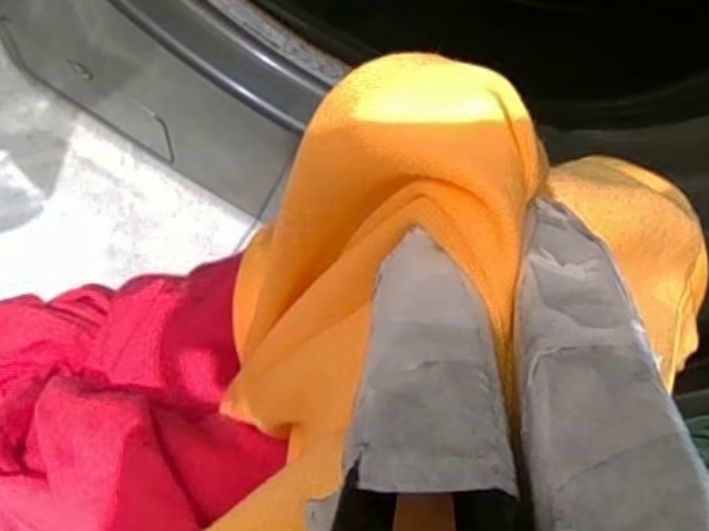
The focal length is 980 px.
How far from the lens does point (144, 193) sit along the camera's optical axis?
953 millimetres

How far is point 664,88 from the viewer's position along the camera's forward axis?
1.549ft

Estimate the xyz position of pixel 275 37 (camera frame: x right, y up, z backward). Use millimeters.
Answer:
(-50, 147, -635)

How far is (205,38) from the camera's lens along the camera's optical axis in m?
0.654

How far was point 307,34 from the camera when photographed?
613 millimetres

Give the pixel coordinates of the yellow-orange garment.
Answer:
(407, 160)

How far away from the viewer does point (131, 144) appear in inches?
37.82

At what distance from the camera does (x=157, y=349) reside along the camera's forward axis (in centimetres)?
24.6

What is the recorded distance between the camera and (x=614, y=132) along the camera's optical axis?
51.6 centimetres

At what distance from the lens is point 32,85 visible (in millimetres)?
963

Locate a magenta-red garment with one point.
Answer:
(43,448)
